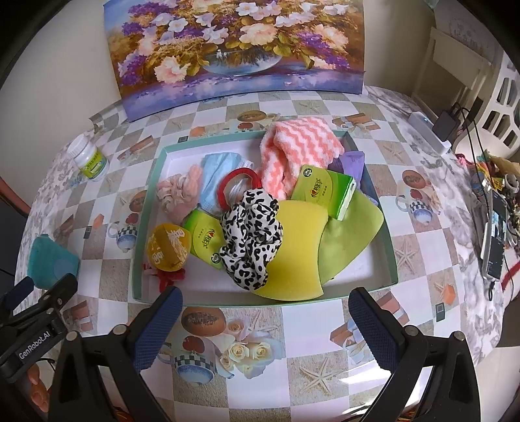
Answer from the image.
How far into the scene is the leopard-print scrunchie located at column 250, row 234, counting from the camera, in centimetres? About 17.1cm from the camera.
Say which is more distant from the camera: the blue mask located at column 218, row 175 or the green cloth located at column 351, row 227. The blue mask is further.
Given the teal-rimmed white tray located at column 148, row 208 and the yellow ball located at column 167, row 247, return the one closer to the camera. The yellow ball is the nearer one.
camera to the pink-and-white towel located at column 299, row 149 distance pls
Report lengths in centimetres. It's 21.3cm away.
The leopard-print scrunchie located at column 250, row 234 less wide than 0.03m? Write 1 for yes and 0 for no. 0
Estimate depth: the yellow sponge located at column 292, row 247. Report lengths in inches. The depth is 7.2in.
